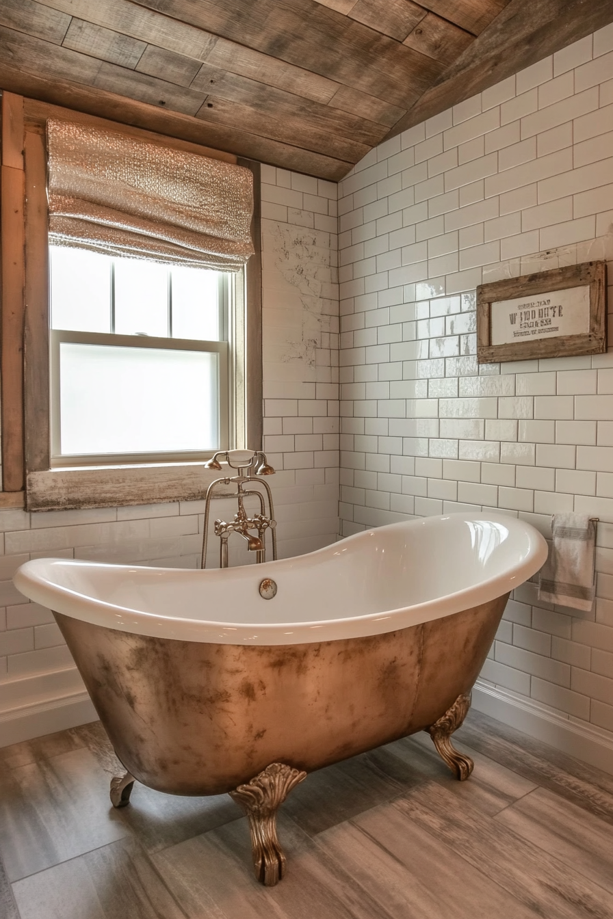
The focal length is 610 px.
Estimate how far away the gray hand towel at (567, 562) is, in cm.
214.8
